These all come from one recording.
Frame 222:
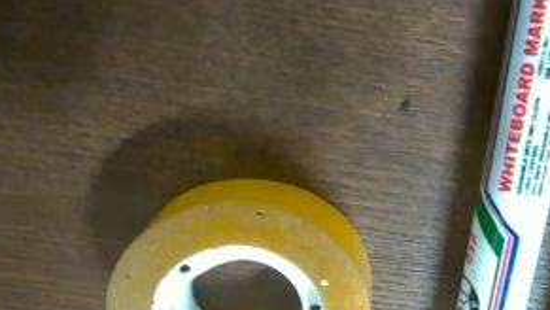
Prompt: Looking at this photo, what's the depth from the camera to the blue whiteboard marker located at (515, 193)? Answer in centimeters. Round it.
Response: 12 cm.

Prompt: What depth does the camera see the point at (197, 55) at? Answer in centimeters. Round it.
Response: 14 cm.

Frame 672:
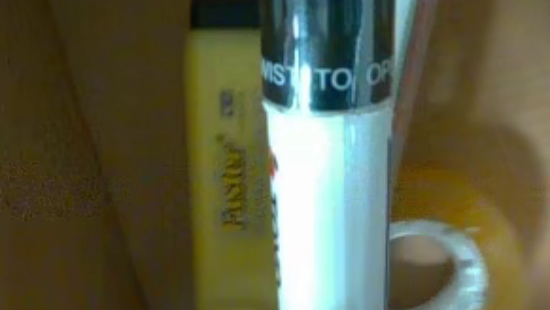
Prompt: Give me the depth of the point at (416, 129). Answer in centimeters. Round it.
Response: 16 cm.

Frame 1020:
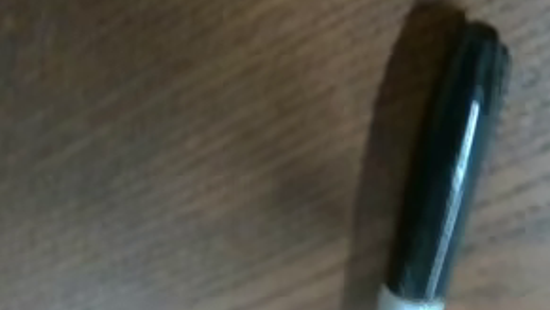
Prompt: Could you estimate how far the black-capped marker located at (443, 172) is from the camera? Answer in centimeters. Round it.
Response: 11 cm.

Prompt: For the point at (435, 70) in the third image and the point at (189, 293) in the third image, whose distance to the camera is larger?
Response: The point at (189, 293) in the third image.

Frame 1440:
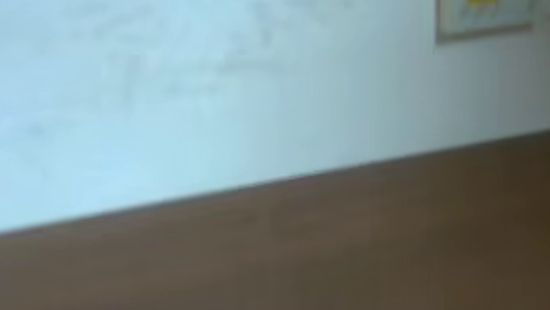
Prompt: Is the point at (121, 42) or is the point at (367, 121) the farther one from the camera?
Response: The point at (367, 121).

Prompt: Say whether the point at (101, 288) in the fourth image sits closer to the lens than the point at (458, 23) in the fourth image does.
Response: Yes.

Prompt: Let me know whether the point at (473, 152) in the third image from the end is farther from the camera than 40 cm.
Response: No.

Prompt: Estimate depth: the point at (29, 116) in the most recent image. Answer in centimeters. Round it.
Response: 60 cm.

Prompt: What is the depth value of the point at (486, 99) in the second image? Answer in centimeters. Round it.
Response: 16 cm.

